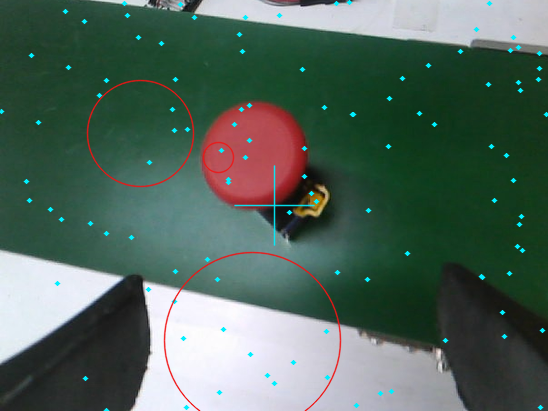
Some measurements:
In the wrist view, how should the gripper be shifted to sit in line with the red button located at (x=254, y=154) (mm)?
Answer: Go 15 mm left and 25 mm up.
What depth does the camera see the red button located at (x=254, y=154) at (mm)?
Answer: Around 157 mm.
